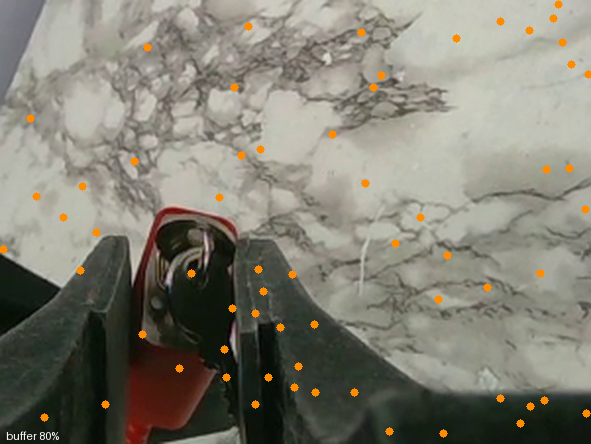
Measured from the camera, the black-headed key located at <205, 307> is 15.3 cm away.
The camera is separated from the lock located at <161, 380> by 15.3 cm.
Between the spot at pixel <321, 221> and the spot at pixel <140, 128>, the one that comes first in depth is the spot at pixel <321, 221>.
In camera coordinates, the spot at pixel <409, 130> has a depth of 34.6 cm.
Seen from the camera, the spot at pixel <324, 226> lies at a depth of 36.5 cm.
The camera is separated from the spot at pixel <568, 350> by 26.6 cm.
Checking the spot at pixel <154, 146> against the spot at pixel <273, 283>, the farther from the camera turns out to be the spot at pixel <154, 146>.
